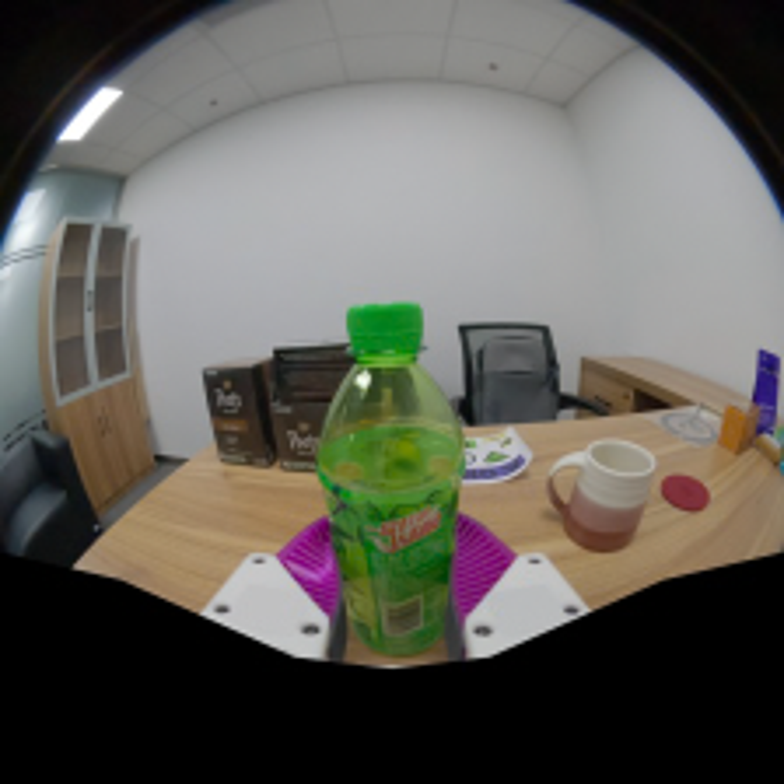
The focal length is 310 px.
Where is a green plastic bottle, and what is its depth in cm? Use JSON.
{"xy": [390, 491], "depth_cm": 9.0}
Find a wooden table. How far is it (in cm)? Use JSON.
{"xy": [229, 526], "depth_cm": 26.9}
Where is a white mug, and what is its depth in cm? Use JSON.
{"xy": [603, 484], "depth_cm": 19.2}
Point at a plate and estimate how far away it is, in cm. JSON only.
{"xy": [488, 456], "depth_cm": 40.0}
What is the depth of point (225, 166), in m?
1.373
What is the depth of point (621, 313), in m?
1.392
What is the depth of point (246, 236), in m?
1.507
